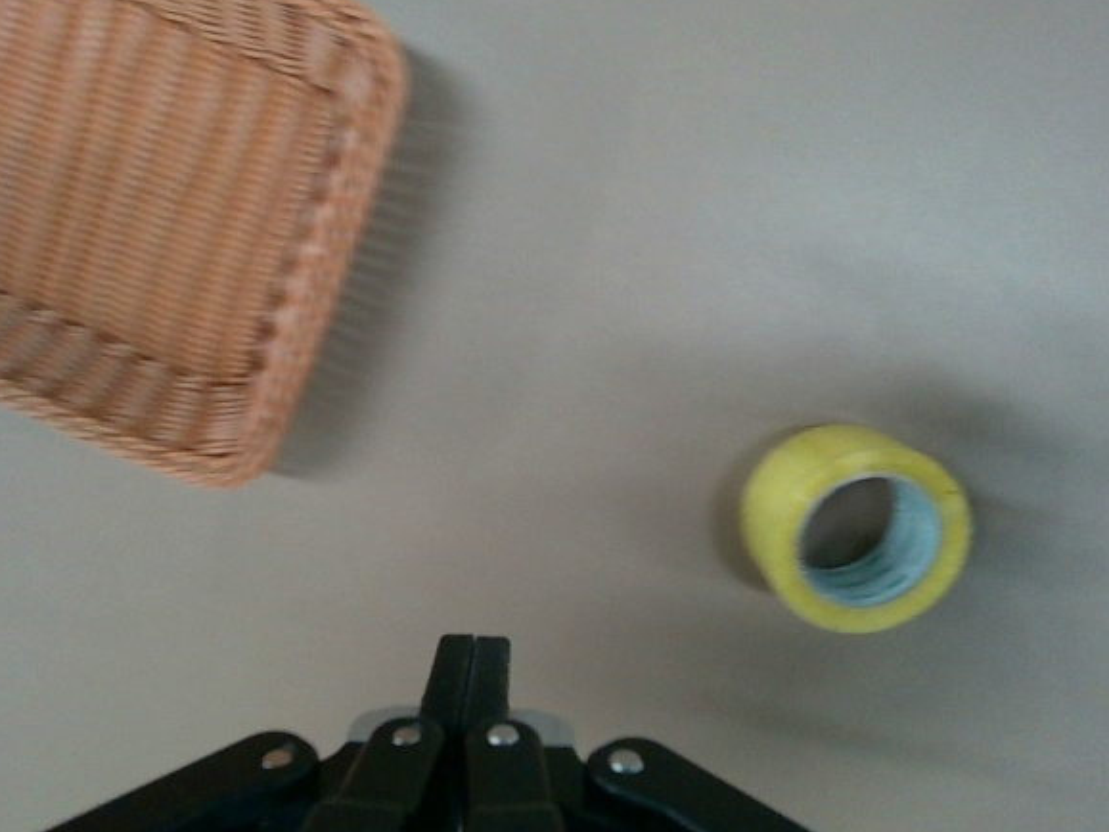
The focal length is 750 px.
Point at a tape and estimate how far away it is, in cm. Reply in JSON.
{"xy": [885, 589], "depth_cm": 41.7}
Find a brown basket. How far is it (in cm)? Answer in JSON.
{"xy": [144, 140], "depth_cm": 39.4}
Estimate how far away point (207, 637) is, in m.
0.470
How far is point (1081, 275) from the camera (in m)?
0.409
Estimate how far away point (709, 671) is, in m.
0.472
